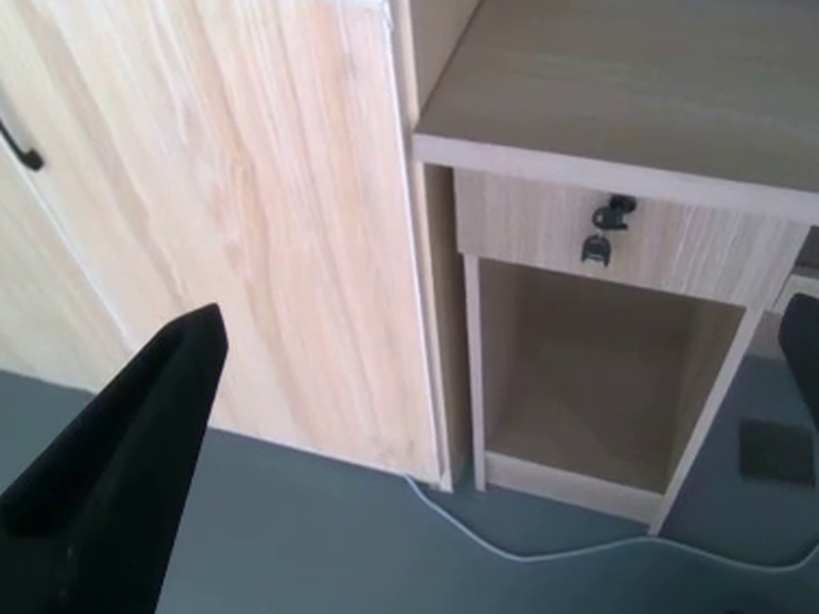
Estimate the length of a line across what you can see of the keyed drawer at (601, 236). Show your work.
Real size ≈ 27.9 cm
Edges: (459, 214), (790, 267)
Size in the image = √((790 − 459)² + (267 − 214)²) = 335 px
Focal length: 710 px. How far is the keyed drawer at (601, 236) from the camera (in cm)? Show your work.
Distance = focal length × real size / size in the image = 710 × 27.9 / 335 = 59.1 cm
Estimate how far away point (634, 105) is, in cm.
57.3
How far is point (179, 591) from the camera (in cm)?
106.6
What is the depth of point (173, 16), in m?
0.531
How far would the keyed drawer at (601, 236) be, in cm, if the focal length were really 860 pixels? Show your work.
Distance = focal length × real size / size in the image = 860 × 27.9 / 335 = 71.6 cm
